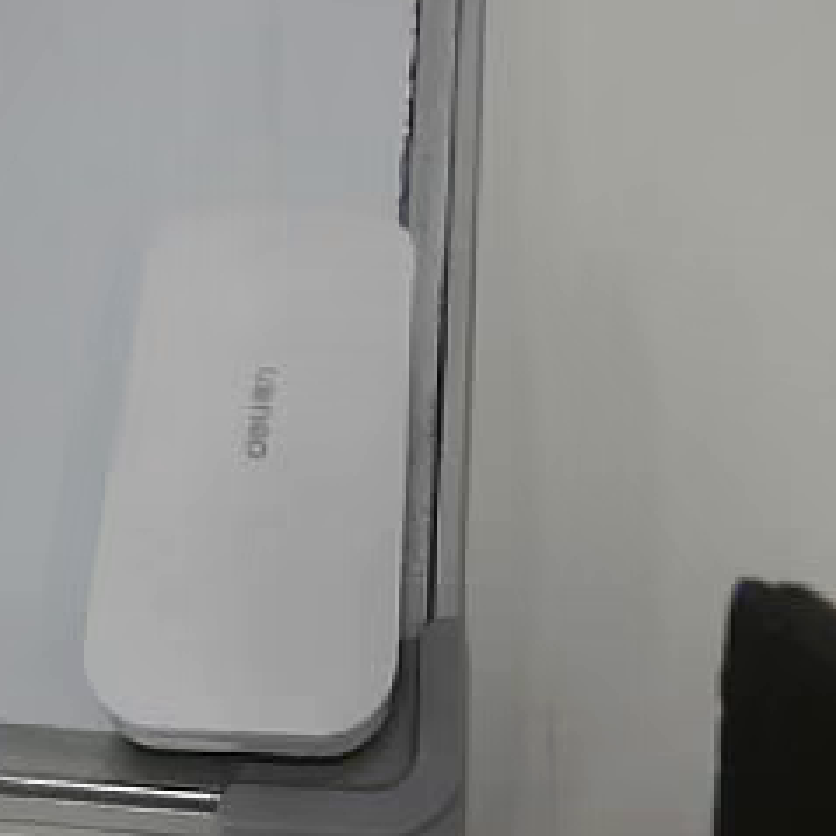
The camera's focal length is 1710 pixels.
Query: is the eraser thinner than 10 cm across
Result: Yep
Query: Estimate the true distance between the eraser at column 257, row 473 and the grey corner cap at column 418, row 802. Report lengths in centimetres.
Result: 7.7 cm
